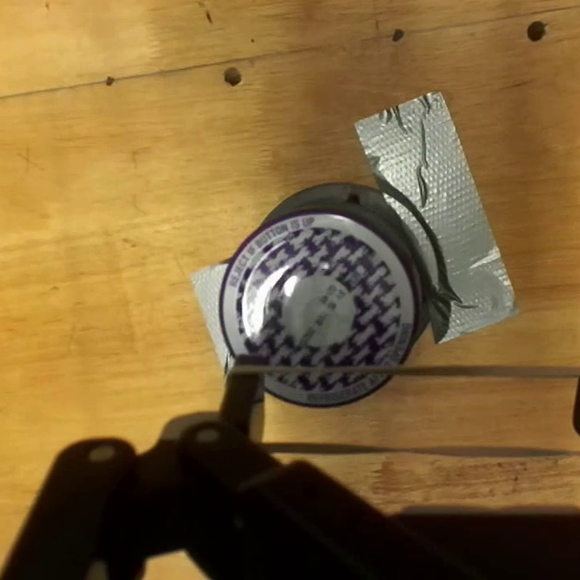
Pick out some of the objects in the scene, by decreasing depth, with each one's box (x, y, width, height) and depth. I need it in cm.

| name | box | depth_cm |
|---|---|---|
| silver duct tape | [191, 263, 41, 106] | 33.2 |
| silver duct tape | [355, 93, 161, 249] | 31.3 |
| jar with purple lid | [220, 184, 206, 223] | 19.1 |

